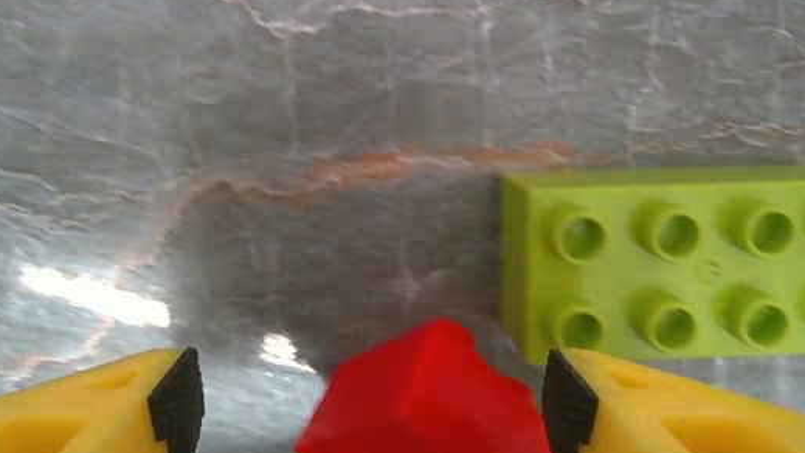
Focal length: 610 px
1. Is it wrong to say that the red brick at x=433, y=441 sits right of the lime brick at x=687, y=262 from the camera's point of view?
Yes.
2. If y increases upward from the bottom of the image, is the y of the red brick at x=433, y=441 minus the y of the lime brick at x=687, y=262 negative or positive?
Negative.
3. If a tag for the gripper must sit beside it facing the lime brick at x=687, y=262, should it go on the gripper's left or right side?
Right.
